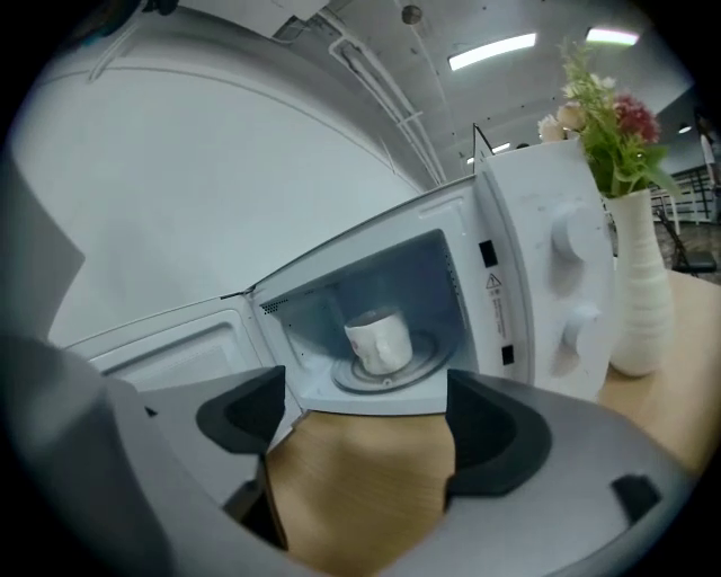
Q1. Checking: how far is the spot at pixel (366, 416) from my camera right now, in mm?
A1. It's roughly 233 millimeters from the lens.

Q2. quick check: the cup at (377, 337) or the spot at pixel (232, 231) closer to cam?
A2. I'd say the cup at (377, 337).

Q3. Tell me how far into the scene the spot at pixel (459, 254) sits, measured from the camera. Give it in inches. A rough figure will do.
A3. Approximately 5 inches.

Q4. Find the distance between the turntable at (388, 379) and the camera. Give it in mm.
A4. I'd say 244 millimeters.

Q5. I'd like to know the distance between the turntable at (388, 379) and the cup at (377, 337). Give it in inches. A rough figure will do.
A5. Somewhere around 3 inches.

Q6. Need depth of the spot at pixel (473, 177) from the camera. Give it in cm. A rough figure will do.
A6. About 11 centimeters from the camera.

